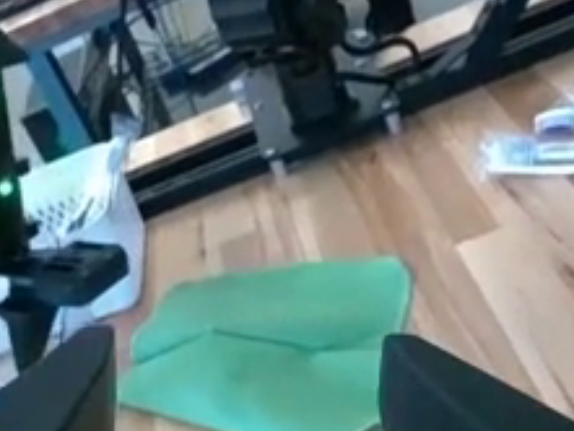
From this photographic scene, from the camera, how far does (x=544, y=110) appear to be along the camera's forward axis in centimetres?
68.9

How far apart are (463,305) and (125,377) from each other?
0.755 ft

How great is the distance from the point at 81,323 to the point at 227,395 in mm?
190

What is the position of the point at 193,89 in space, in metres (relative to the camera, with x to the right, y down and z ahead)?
(-0.306, -0.401, 2.686)

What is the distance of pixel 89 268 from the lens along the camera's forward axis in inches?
18.65

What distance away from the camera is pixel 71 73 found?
186.0 centimetres

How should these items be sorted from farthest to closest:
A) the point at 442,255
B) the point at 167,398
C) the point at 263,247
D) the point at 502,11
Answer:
1. the point at 502,11
2. the point at 263,247
3. the point at 442,255
4. the point at 167,398

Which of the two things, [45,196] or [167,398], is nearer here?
[167,398]

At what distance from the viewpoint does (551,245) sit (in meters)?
0.554

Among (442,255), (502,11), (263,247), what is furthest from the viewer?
(502,11)

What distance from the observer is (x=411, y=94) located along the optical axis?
0.753 metres

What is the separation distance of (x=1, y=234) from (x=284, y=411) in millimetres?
195

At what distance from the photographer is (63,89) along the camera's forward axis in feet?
5.793

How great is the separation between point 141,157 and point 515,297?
1.469 ft

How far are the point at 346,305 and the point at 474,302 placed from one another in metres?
0.081

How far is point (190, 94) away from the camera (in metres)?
2.697

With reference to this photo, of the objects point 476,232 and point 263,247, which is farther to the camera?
point 263,247

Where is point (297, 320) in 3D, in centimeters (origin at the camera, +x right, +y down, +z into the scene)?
(0.5, 7.0, 56.4)

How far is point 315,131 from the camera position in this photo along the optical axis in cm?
75.4

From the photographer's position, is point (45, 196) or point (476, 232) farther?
point (45, 196)

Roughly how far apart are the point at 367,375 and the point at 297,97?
12.41 inches

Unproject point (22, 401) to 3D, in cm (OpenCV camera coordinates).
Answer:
(-2.6, 1.9, 8.1)

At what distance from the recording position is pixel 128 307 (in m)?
0.659
